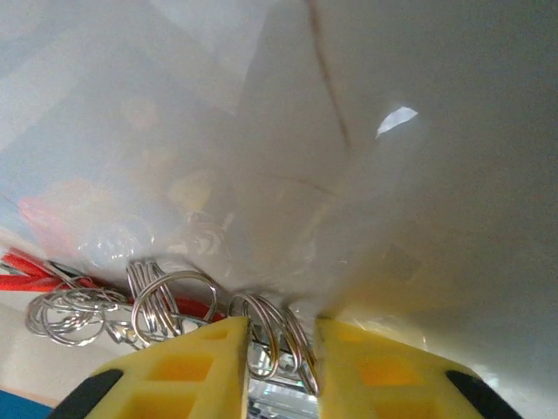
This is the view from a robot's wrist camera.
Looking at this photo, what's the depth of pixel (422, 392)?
Around 5.9 centimetres.
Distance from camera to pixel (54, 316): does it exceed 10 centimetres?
Yes
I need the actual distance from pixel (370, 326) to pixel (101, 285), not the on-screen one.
About 12.6 centimetres, straight-line.
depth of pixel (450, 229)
Depth: 5.0 centimetres.
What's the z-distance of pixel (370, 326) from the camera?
Roughly 8.9 centimetres.
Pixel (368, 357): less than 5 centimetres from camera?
No
